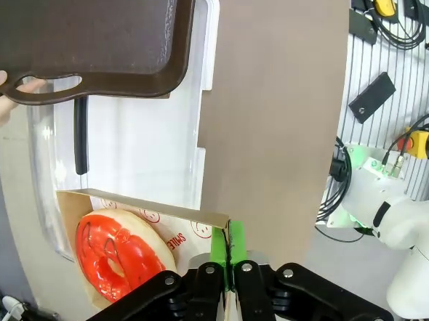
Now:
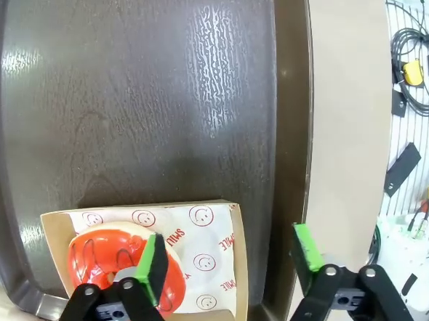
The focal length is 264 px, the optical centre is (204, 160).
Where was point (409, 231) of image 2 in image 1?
[383, 165]
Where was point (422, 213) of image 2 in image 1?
[398, 151]
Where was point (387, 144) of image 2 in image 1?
[345, 42]
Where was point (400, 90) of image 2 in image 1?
[370, 17]
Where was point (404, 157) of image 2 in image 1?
[377, 85]
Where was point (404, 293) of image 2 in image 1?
[376, 224]
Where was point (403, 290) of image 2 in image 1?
[375, 219]
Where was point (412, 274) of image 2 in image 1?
[385, 202]
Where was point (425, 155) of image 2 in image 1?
[400, 88]
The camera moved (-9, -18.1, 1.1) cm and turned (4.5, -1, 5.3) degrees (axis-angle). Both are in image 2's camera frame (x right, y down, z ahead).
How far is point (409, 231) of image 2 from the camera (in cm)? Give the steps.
Same point in image 1: (383, 165)
Lens distortion: too large to triangulate
Estimated depth ≈ 54.8 cm
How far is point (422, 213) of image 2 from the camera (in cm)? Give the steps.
Same point in image 1: (398, 151)
Lens distortion: too large to triangulate
Estimated depth ≈ 54.6 cm
